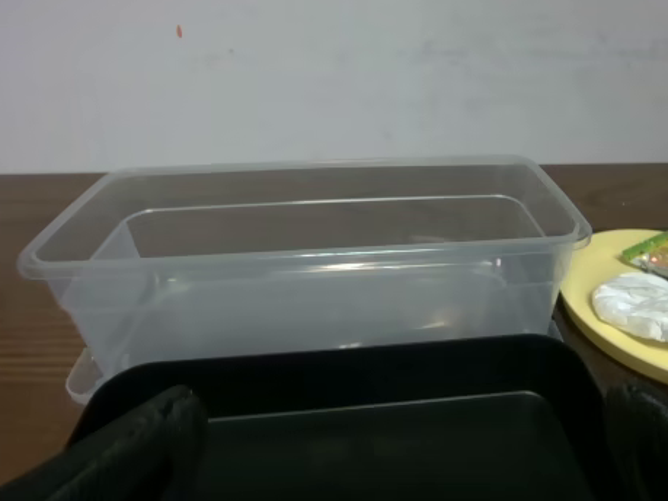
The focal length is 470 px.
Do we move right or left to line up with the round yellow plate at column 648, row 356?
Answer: Right, judging by the image.
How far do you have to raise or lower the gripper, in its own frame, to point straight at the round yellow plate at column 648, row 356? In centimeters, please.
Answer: Move the gripper 14.2 centimeters down.
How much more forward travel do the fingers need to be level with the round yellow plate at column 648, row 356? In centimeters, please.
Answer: Approximately 18.7 centimeters.
